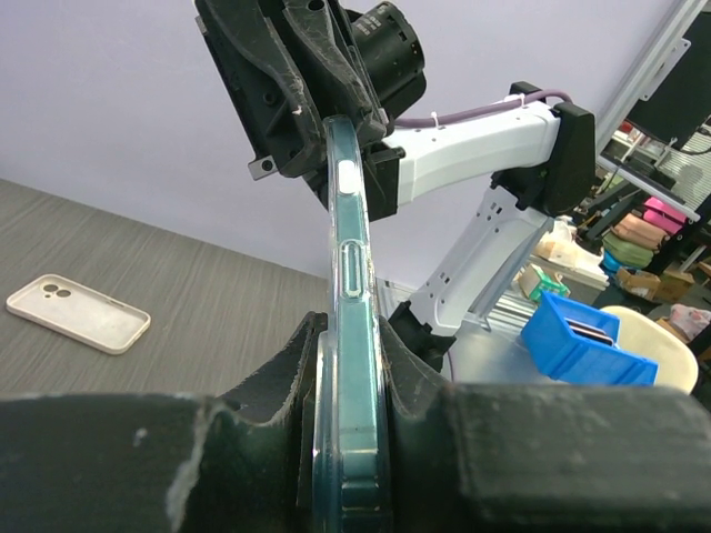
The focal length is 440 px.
- Say which is nearer to the lens: the spot at pixel (x=194, y=253) or the spot at pixel (x=411, y=71).
- The spot at pixel (x=411, y=71)
- How far is the spot at pixel (x=663, y=255) from the spot at pixel (x=194, y=253)?
- 456.8 centimetres
- Tell me the distance between the camera and the spot at pixel (x=303, y=356).
- 10.2 centimetres
- Can you see whether the spot at pixel (x=153, y=173) or the spot at pixel (x=663, y=255) is farther from the camera?
- The spot at pixel (x=663, y=255)
